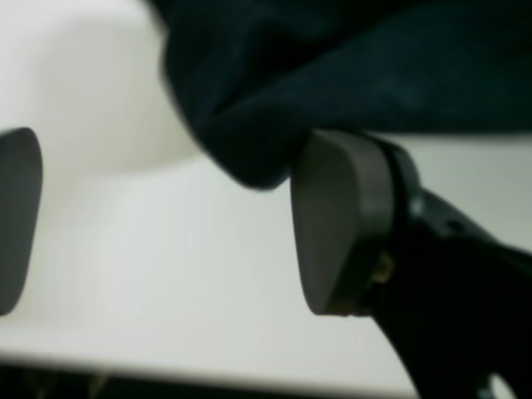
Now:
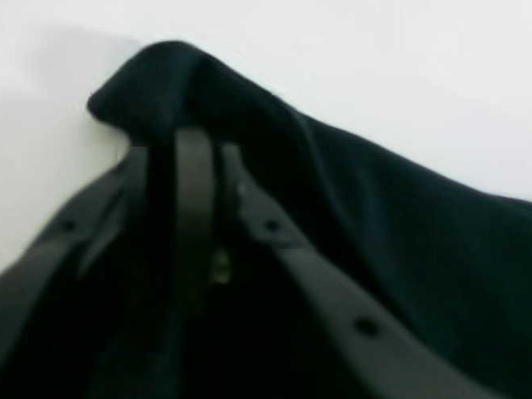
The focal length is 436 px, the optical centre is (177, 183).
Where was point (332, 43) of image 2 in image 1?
out of view
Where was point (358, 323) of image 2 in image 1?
on the gripper
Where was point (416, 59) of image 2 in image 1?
out of view
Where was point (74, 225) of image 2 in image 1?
on the gripper
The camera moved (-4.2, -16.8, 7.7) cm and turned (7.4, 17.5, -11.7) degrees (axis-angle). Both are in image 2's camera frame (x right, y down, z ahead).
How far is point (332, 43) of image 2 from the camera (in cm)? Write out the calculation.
In image 1: out of view, so can't triangulate
Depth by eye ≈ 12.3 cm
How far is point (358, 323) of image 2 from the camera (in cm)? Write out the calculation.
In image 1: it moves with the camera, so can't triangulate
Depth by eye ≈ 6.4 cm
